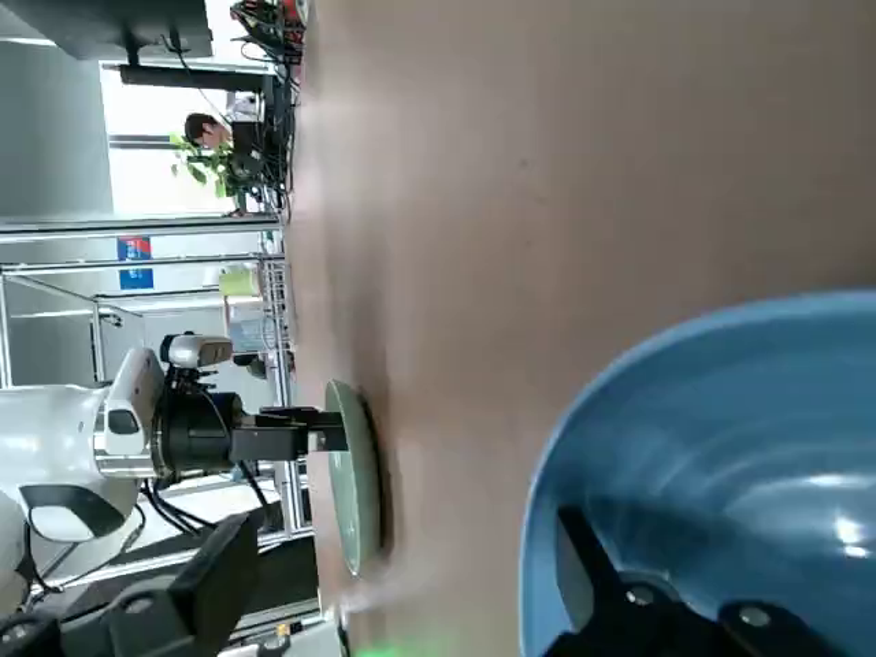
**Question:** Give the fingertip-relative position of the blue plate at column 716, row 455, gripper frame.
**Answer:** Should be 70 mm right, 32 mm up and 36 mm back.

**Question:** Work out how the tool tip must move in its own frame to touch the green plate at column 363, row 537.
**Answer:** About 62 mm left, 169 mm down and 306 mm forward.

